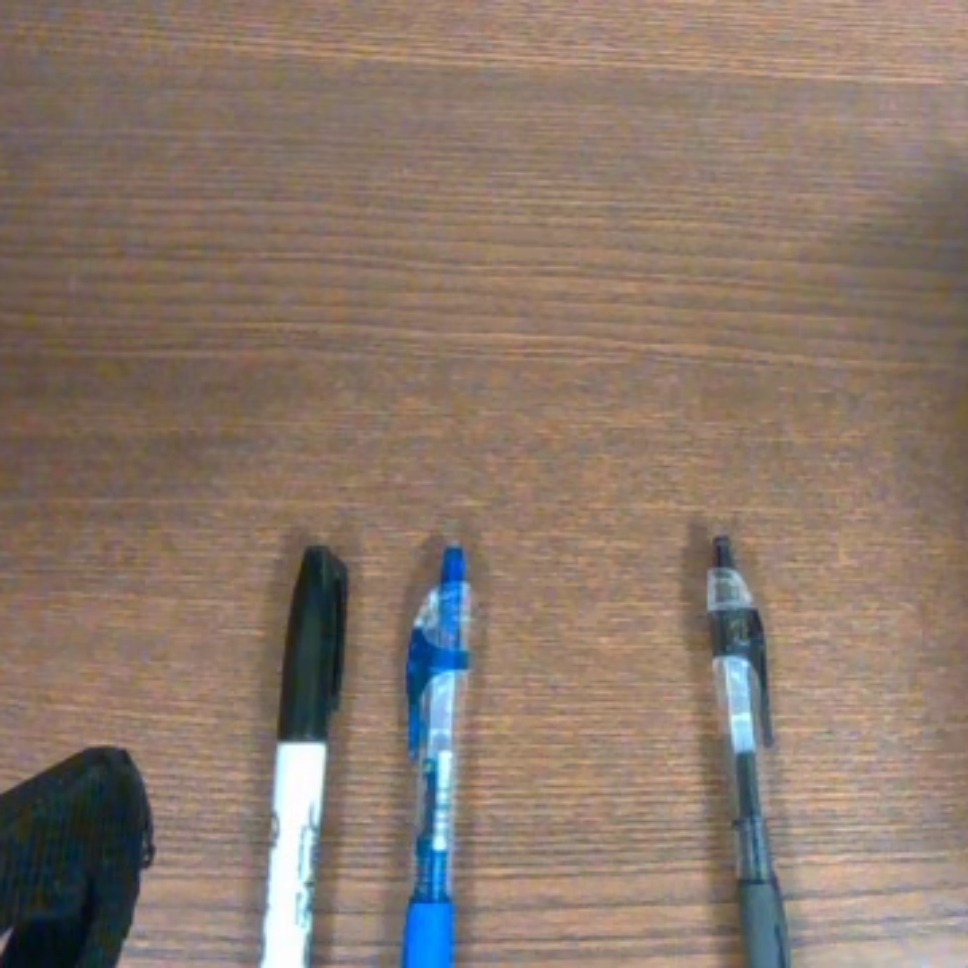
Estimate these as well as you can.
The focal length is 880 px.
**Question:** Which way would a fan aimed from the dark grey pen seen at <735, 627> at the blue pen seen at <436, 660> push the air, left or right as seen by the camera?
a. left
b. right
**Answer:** a

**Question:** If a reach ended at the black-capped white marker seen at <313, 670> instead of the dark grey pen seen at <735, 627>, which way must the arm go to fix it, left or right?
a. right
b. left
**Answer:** a

